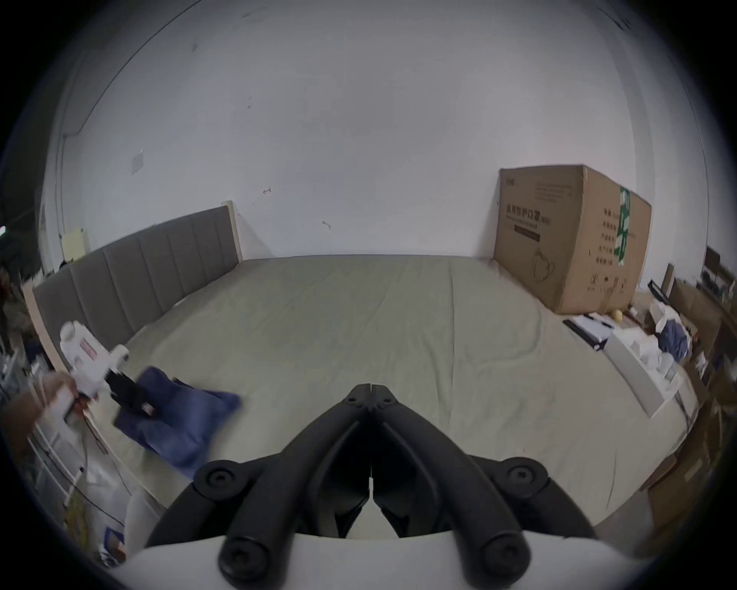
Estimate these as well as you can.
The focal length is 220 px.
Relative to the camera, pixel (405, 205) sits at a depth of 40.4 inches.
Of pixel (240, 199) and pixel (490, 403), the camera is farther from pixel (240, 199).
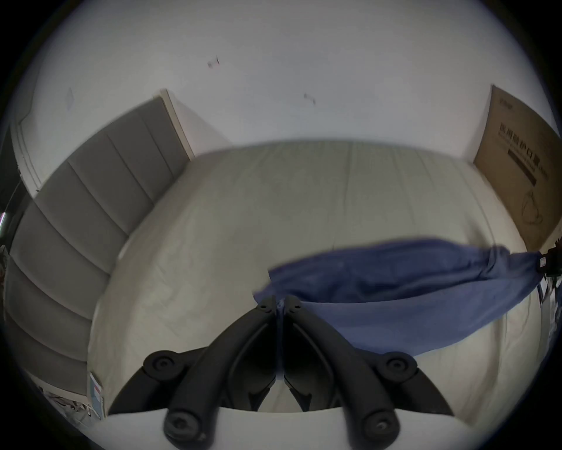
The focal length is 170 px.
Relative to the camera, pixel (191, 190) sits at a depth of 19.1 inches.
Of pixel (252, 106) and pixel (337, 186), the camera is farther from pixel (252, 106).
